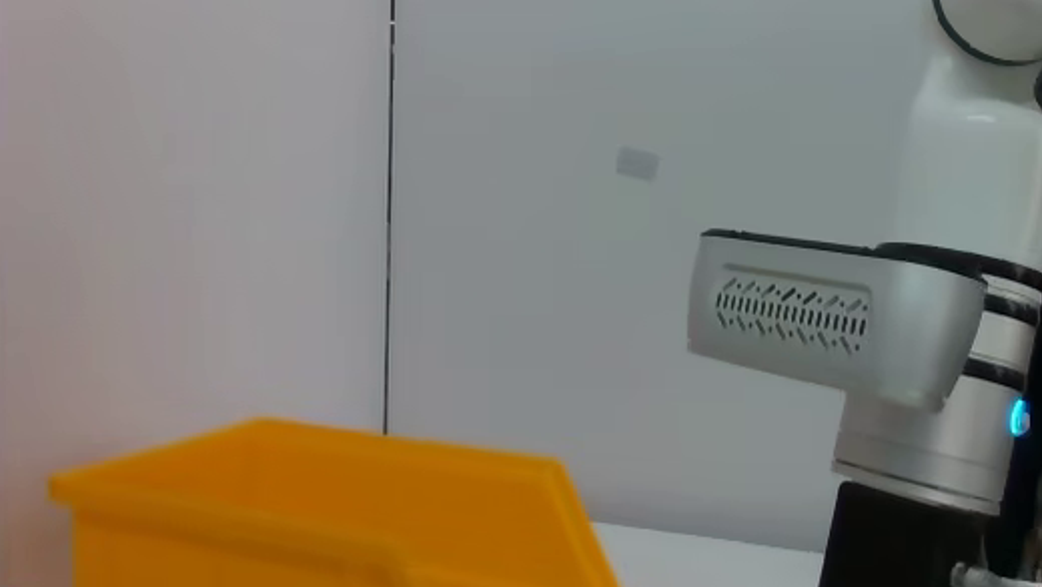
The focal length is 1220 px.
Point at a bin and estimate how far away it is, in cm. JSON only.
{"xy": [355, 559], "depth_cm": 46.3}
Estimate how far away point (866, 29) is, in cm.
85.5
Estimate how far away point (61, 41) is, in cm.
62.2
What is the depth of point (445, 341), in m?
0.953
